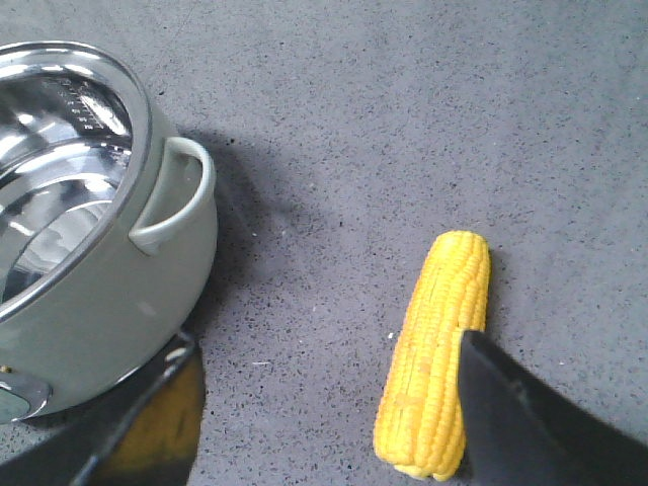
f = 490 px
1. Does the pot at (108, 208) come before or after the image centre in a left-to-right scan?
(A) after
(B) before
(B) before
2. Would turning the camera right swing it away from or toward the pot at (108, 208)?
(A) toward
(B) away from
(B) away from
